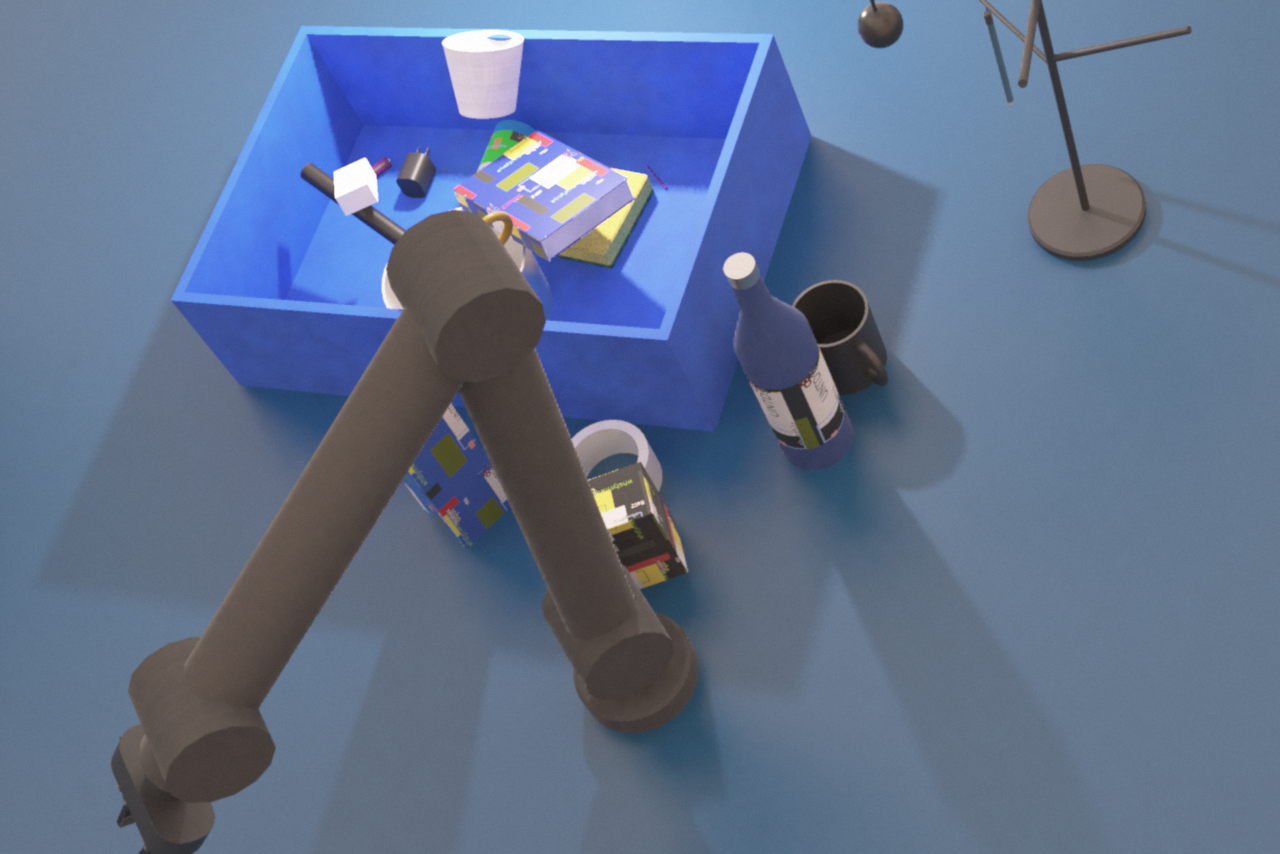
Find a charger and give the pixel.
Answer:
(416, 174)

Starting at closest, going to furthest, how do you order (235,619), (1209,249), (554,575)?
(235,619)
(554,575)
(1209,249)

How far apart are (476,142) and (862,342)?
65.5 cm

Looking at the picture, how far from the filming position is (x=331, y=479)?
5.616ft

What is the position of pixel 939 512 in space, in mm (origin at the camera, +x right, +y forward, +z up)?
(296, 2176, -85)

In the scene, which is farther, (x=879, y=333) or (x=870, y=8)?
(x=879, y=333)

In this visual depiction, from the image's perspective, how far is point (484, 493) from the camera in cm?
230.1

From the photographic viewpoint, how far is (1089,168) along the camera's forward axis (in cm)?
233.2

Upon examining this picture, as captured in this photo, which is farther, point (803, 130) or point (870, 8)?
point (803, 130)

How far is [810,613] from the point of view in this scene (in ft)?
7.082

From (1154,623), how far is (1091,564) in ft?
0.288

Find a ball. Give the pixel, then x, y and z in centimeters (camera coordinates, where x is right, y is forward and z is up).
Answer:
[880,25], at (22.1, 202.1, 36.9)

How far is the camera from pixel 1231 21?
7.873 ft

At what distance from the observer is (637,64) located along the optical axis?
2460mm

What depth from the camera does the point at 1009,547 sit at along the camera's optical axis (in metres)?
2.130

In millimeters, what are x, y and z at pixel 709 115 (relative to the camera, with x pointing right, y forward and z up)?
(79, 2501, 354)

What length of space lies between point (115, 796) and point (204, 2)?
45.93 inches

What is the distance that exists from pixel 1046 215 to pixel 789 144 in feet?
0.993

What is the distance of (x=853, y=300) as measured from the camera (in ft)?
7.465
